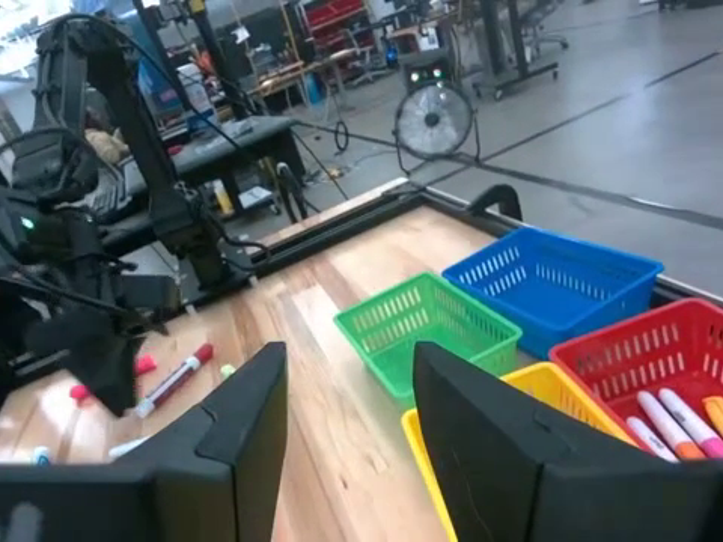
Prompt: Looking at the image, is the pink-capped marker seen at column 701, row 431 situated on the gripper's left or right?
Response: Right.

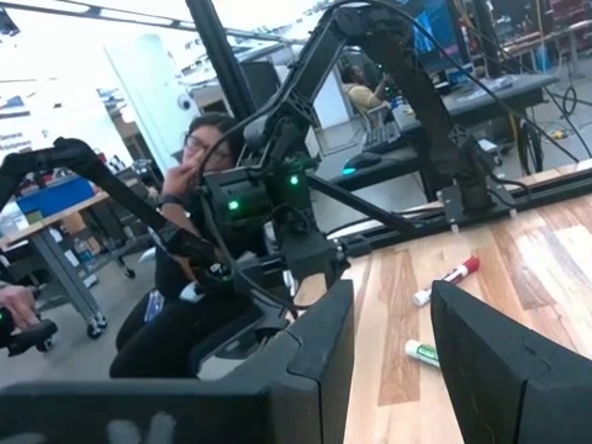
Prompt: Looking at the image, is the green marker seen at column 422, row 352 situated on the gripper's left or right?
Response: Right.

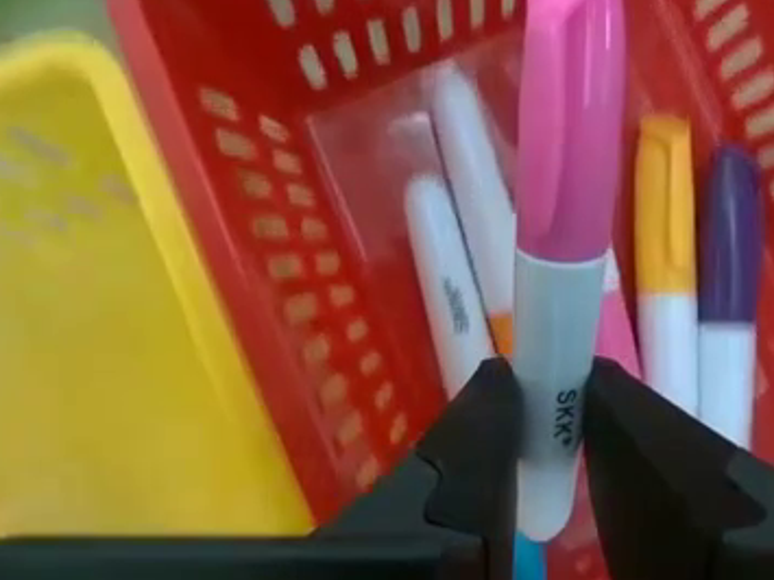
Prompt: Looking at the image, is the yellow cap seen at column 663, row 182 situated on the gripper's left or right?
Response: Right.

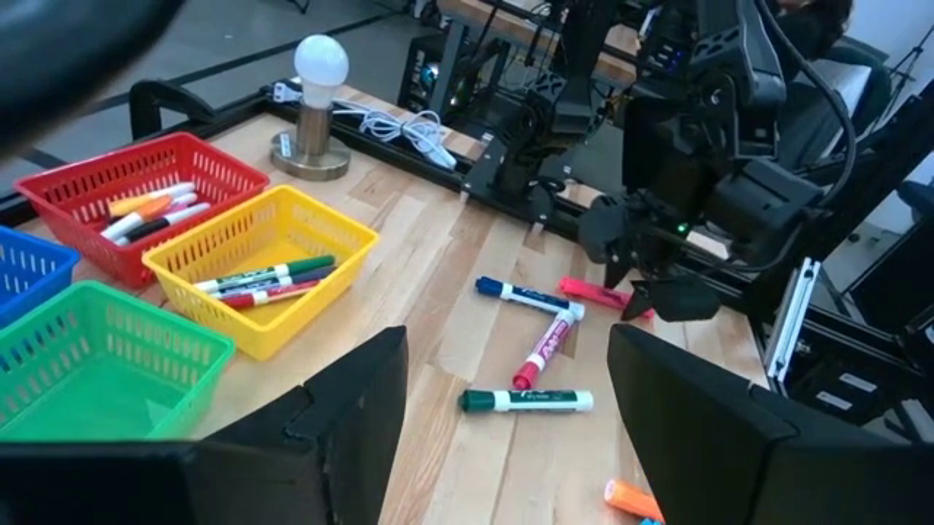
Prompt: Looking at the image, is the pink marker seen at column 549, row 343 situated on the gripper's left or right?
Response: Right.

